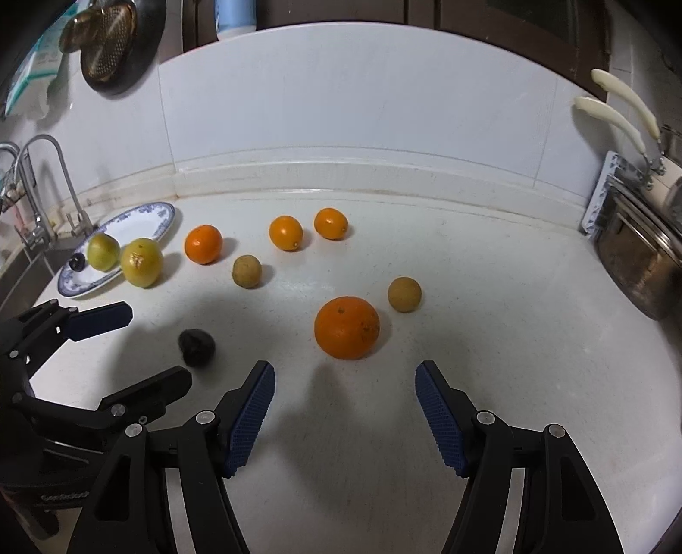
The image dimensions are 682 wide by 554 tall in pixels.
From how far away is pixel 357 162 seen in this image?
333mm

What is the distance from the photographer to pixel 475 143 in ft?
0.98

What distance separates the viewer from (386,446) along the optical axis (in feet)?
0.41

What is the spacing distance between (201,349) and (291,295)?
3.34 inches

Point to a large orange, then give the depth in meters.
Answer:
(346, 327), 0.149 meters

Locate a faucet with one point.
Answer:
(67, 173)

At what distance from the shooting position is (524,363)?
15.8cm

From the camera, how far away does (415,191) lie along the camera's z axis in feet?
1.13

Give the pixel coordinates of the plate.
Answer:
(162, 214)

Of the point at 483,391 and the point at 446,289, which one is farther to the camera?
the point at 446,289

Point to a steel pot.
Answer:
(639, 264)

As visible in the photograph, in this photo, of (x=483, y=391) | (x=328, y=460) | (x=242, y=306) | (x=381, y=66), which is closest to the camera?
(x=328, y=460)

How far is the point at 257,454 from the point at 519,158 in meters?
0.45

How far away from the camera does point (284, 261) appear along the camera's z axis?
0.24 meters

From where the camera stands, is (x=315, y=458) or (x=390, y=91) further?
(x=390, y=91)

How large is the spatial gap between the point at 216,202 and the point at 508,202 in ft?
1.42

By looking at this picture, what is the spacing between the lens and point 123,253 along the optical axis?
0.644ft

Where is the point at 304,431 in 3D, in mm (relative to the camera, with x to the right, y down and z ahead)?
(-21, 87, 131)

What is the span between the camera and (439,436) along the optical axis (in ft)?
0.26

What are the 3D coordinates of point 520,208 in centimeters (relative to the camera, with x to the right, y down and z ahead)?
(27.3, -10.9, 33.2)

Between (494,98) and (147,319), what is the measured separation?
46.4 centimetres
